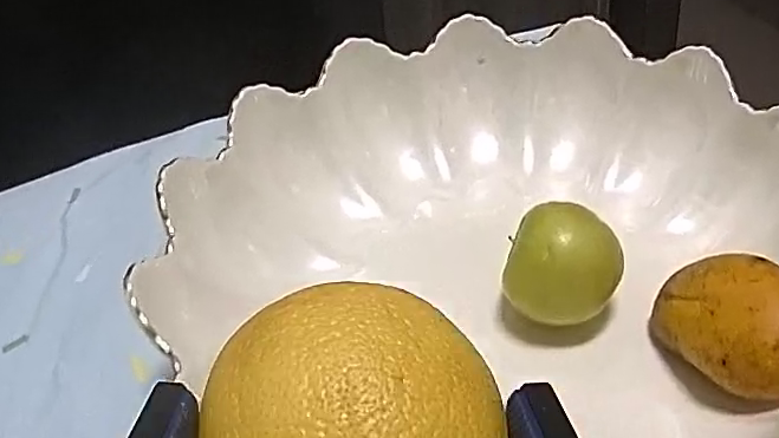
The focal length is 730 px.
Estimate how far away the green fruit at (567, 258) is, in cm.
27.8
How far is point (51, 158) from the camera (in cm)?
75.9
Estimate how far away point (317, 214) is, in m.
0.338
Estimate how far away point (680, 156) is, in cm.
32.4
